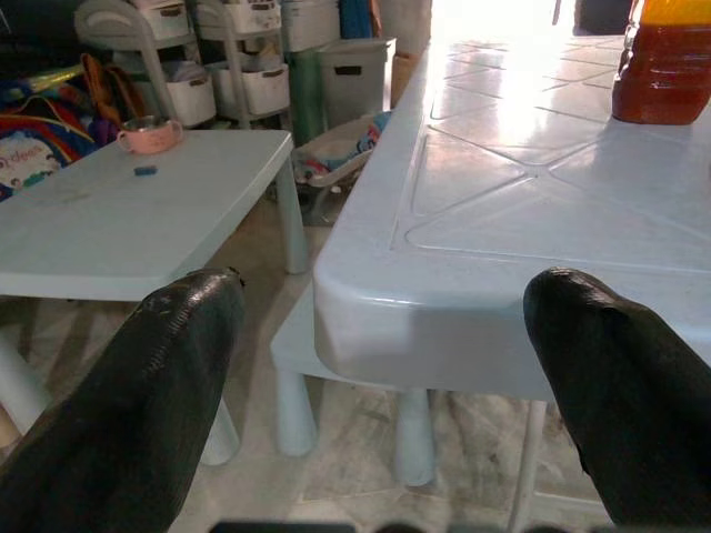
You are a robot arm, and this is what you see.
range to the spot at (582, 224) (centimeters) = 18
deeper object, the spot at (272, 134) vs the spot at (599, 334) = spot at (272, 134)
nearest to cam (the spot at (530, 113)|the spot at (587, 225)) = spot at (587, 225)
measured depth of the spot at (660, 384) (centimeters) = 6
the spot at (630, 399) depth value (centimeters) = 7
